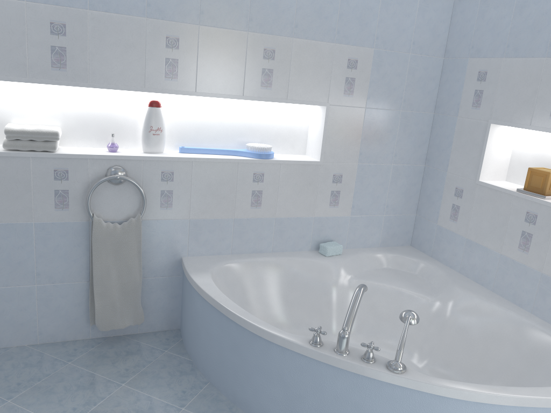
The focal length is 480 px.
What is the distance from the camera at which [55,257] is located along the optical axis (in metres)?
2.40

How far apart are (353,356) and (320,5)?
1.80m

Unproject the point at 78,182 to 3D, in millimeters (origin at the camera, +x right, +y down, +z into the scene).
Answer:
(-966, -117, 2338)

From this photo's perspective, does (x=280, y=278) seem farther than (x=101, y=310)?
Yes

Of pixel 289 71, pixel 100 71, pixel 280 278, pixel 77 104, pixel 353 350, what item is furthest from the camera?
pixel 280 278

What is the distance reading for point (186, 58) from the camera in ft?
7.76

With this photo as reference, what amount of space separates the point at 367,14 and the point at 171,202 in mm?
1494

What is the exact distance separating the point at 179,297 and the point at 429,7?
7.26 feet

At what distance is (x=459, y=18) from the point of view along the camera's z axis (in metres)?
2.79

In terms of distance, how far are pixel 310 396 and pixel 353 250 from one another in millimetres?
1259

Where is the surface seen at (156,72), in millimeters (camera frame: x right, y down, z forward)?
(-580, -653, 2332)

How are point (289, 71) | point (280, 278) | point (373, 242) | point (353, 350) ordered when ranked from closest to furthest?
point (353, 350), point (289, 71), point (280, 278), point (373, 242)

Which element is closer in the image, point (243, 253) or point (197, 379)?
point (197, 379)

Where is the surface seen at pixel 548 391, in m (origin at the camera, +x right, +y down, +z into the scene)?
(0.99, 0.67, 1.74)

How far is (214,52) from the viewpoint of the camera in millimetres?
2406

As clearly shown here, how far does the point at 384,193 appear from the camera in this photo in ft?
9.93

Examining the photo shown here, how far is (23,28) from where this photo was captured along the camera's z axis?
2081 millimetres

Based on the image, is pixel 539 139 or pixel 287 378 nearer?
pixel 287 378

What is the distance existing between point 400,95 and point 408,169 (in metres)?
0.48

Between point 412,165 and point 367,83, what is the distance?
0.63 m

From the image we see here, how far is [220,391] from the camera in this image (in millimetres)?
2249

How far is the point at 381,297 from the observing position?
2.76 meters

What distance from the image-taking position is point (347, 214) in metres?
2.97
